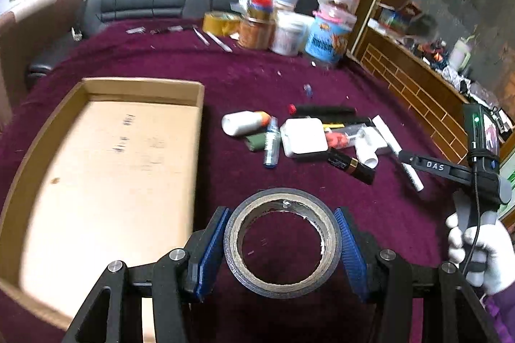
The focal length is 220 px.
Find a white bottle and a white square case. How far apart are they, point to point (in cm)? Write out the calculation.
White bottle: at (244, 123), depth ≈ 27.1 cm
White square case: at (303, 138), depth ≈ 27.1 cm
Difference across the image ≈ 7.6 cm
Depth difference = 27.1 − 27.1 = 0.0 cm
Distance = √(difference across the image² + depth difference²) = √(7.6² + 0.0²) = 7.6 cm
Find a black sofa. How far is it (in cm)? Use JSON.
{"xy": [150, 2], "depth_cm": 96.8}
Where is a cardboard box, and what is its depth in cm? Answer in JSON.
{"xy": [143, 92], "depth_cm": 25.2}
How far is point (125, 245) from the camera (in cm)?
14.6
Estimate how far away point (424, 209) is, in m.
0.290
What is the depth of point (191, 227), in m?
0.155
